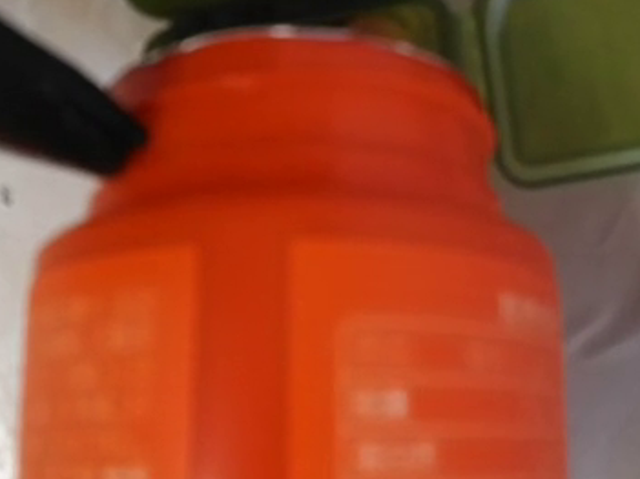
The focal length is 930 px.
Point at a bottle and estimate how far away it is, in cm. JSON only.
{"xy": [298, 348], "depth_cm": 6.5}
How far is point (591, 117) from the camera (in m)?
0.119
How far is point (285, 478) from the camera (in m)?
0.062
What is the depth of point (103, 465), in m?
0.067
